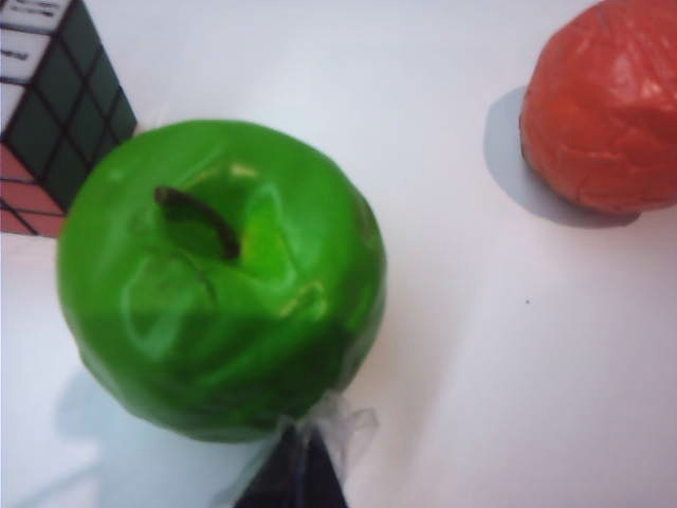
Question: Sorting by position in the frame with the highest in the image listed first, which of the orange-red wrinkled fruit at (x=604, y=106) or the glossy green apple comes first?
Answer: The orange-red wrinkled fruit.

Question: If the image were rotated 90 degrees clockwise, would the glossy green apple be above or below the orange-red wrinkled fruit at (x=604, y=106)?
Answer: Above.

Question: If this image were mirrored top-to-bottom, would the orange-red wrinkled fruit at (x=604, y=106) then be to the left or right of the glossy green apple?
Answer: Right.

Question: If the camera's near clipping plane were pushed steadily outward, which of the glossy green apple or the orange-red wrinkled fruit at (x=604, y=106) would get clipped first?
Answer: The glossy green apple.

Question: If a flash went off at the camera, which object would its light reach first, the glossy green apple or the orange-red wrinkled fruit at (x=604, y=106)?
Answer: The glossy green apple.

